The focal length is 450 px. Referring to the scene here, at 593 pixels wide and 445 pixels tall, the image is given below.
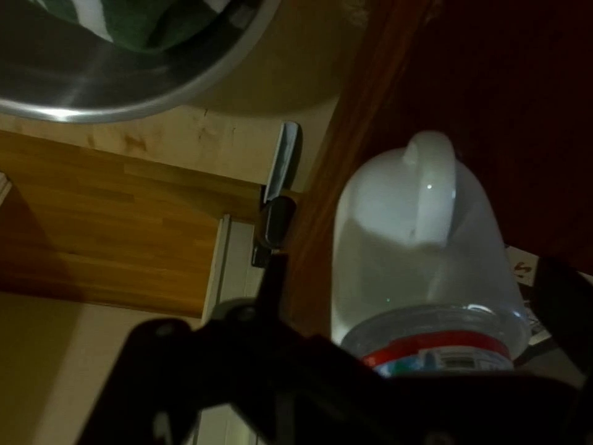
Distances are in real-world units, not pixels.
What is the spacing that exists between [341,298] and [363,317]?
0.021m

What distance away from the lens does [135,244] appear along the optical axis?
2127 millimetres

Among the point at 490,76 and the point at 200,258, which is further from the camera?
the point at 200,258

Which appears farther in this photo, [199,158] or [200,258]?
[200,258]

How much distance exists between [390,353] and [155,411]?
101mm

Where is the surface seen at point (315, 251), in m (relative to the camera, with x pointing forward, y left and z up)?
(0.312, -0.013, -0.020)

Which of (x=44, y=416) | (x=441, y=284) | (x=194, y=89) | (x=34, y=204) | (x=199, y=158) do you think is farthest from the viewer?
(x=44, y=416)

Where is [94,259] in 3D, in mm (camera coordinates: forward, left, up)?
(2224, 956, -176)

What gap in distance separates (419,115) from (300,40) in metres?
0.164

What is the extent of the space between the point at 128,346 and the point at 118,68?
210 millimetres

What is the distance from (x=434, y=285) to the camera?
16.2 centimetres

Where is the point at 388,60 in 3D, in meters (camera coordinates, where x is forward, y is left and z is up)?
(0.207, -0.042, 0.074)

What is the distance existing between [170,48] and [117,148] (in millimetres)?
223

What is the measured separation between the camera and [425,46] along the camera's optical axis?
0.192 meters

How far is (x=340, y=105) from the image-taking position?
25.5 cm

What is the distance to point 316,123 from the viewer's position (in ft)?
1.354

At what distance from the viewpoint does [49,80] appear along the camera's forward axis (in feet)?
0.860

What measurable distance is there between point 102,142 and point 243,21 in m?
0.265

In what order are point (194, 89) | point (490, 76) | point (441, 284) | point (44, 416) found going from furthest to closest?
point (44, 416), point (194, 89), point (490, 76), point (441, 284)

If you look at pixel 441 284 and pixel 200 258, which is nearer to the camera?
pixel 441 284

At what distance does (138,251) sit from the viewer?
7.117 ft

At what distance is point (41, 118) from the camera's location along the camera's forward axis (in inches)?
10.05

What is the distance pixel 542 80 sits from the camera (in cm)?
19.9
